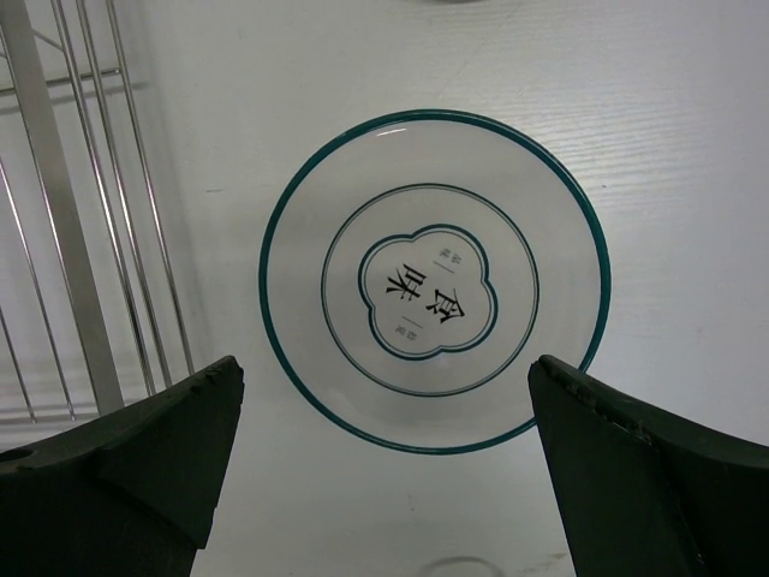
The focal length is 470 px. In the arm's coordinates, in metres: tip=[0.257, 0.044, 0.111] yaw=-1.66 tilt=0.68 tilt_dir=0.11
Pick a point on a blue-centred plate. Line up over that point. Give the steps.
Blue-centred plate: at (436, 257)
Spot straight below the gripper: (413, 299)
Error right in the picture ≈ 0.013 m
Error up in the picture ≈ 0.022 m
Picture right, in the arm's axes = (cos(yaw), sin(yaw)) = (cos(-1.66), sin(-1.66)) = (-0.089, -0.996)
Picture up, in the arm's axes = (-sin(yaw), cos(yaw)) = (0.996, -0.089)
Move = error right × picture right + error up × picture up = 0.013 × (-0.089, -0.996) + 0.022 × (0.996, -0.089) = (0.021, -0.015) m
Target = tip + move = (0.257, 0.044) + (0.021, -0.015) = (0.278, 0.029) m
Distance to move = √(0.021² + (-0.015)²) = 0.026 m
Lined up before the move (within 0.02 m)? 0.026 ≥ 0.02, so no
